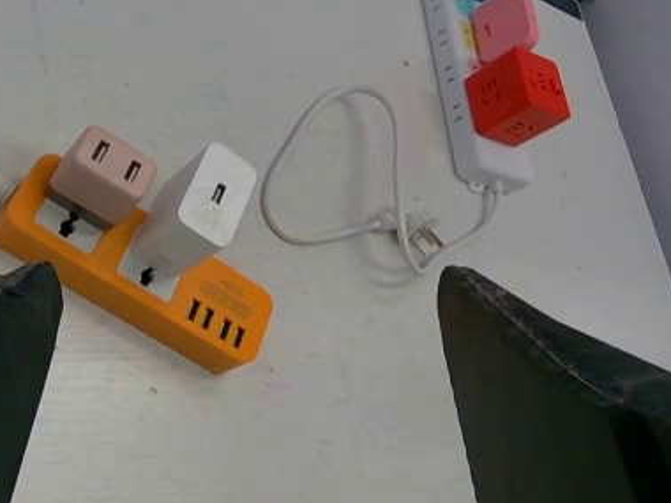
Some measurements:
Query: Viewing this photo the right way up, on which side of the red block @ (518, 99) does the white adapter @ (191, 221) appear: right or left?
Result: left
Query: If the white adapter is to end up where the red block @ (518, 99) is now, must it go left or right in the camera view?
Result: right
